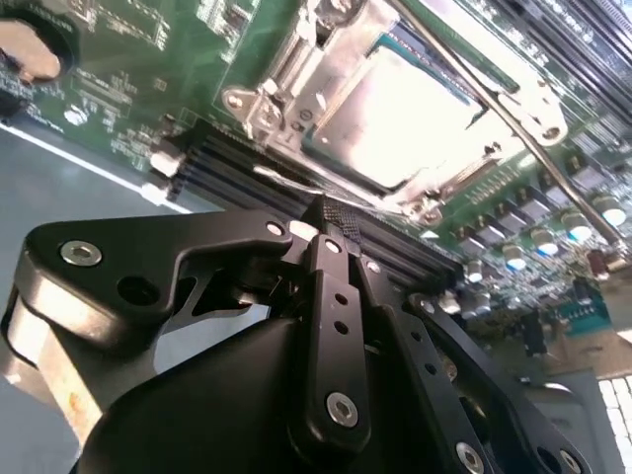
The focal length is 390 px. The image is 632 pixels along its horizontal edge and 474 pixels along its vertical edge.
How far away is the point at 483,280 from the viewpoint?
0.662 feet

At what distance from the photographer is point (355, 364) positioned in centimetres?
7.5

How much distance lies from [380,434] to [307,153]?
0.338 feet

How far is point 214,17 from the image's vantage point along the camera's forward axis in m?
0.118

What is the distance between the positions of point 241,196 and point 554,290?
165mm

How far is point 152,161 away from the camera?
0.476 ft

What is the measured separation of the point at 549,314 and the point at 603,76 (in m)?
0.144

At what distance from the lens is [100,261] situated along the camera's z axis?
7.0 cm

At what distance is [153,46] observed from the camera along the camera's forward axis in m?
0.128

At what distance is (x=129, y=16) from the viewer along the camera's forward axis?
0.399 feet

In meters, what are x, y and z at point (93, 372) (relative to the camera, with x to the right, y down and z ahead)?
(-0.036, 0.022, 0.063)

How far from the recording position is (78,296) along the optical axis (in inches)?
2.47

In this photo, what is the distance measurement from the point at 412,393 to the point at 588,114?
109mm

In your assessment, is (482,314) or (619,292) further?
(482,314)

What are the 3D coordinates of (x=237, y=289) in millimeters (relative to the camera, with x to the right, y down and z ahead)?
(-21, 15, 108)

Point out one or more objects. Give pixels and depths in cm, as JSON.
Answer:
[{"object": "cpu cover", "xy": [314, 61], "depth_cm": 11.8}]

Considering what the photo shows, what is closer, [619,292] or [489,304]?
[619,292]

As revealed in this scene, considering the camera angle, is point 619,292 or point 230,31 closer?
point 230,31
